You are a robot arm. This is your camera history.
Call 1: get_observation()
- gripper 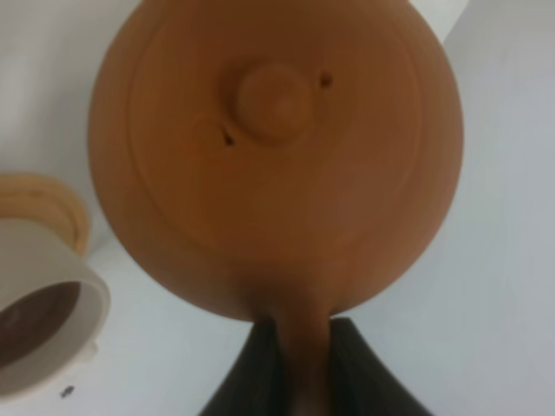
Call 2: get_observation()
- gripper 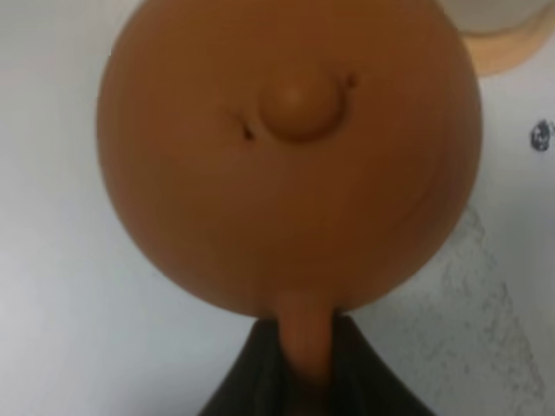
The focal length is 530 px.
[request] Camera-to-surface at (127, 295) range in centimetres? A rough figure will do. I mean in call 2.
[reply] The camera is 16 centimetres from the surface at (127, 295).
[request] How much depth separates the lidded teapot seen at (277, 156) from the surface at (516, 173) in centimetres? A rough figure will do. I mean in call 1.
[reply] 32 centimetres behind.
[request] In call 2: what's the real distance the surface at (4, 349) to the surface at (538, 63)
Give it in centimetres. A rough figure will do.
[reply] Somewhere around 20 centimetres.
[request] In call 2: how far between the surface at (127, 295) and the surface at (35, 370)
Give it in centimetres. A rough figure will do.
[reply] Around 3 centimetres.
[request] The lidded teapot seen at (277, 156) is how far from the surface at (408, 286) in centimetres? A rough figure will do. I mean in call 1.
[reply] It comes to 38 centimetres.
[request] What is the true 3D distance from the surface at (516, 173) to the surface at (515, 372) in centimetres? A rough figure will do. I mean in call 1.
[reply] Looks like 16 centimetres.
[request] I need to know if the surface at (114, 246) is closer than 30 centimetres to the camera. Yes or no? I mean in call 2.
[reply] Yes
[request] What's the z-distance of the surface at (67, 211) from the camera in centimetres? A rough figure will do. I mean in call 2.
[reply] Somewhere near 16 centimetres.
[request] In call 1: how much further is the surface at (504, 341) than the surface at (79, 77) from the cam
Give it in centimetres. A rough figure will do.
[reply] The surface at (504, 341) is 24 centimetres farther back.
